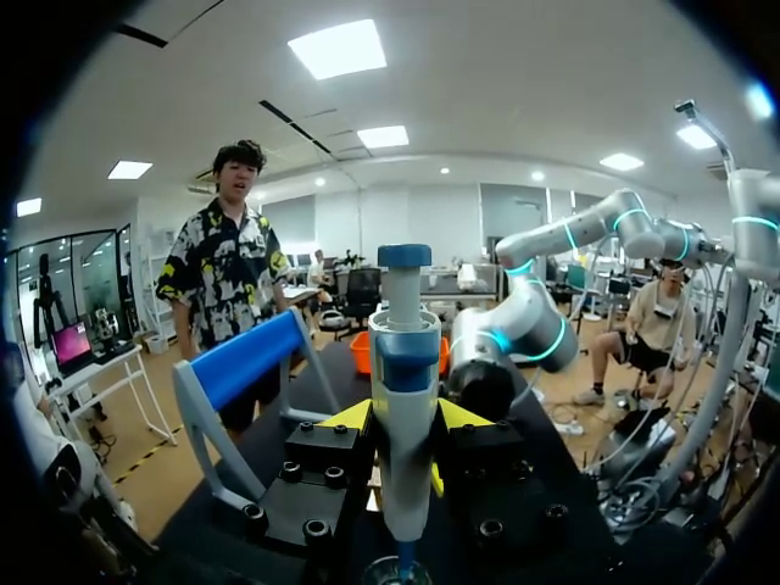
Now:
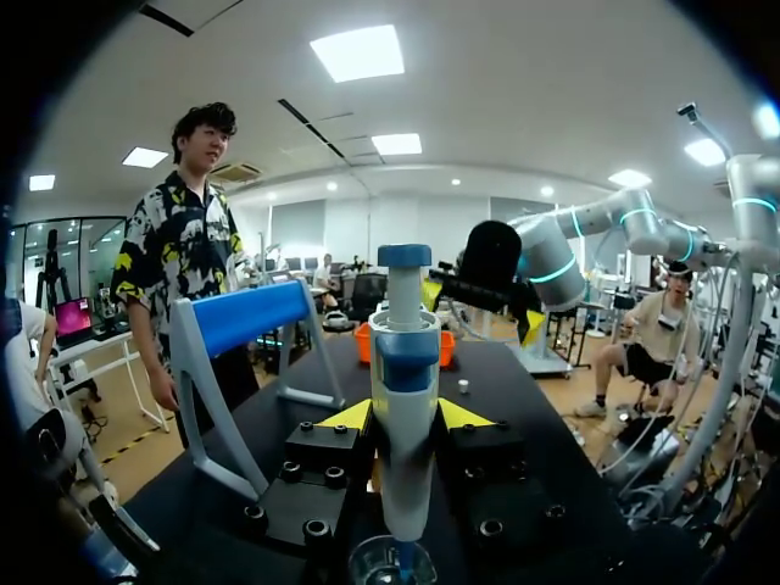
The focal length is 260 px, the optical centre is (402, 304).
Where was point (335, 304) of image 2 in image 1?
[330, 300]
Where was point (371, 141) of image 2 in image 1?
[356, 136]
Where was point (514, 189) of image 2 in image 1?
[504, 175]
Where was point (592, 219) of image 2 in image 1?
[586, 227]
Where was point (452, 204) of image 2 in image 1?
[442, 192]
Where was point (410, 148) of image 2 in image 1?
[396, 139]
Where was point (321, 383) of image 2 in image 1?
[318, 400]
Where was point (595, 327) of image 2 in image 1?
[591, 310]
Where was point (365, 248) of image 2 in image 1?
[356, 241]
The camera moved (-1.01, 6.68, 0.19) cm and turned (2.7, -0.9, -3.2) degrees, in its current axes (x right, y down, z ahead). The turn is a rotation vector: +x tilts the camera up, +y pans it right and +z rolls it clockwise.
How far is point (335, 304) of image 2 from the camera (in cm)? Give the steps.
Match in image 1: (330, 300)
Lens distortion: small
Corrected for the turn = (330, 300) rotated by (-2.7, 0.9, 3.2) degrees = (334, 308)
Parallax in y = 308 - 304 = 4 px, too small to triangulate
Estimated depth ≈ 420.7 cm
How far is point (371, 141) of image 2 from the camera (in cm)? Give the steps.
Match in image 1: (356, 136)
Lens distortion: too large to triangulate
Estimated depth ≈ 290.8 cm
